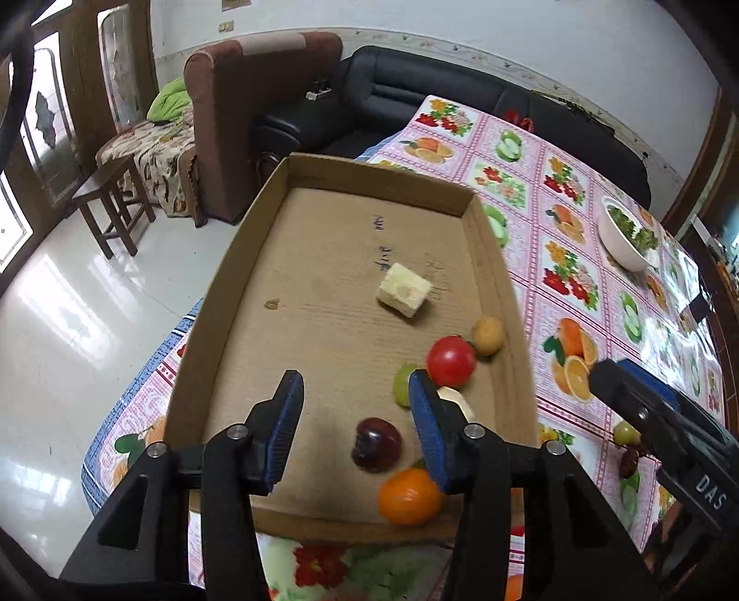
If you measured from the camera, would the dark plum at (377, 444) or the orange at (409, 497) be closer?
Answer: the orange
From this vantage point, how far off is the tan round fruit at (487, 335)?
Answer: around 18.6 cm
From the camera, how far is the cardboard tray at (259, 222)?
Answer: around 22.3 cm
Estimate the depth separation of the armchair at (250, 116) relative to the red tomato at (451, 361).
Answer: around 84.7 cm
depth of pixel (166, 380)
Answer: around 15.9 cm
Estimate the camera's range to pixel (462, 193).
Answer: around 27.3 cm
How far into the scene is pixel (281, 166), counting from the camera?
Answer: around 25.3 cm
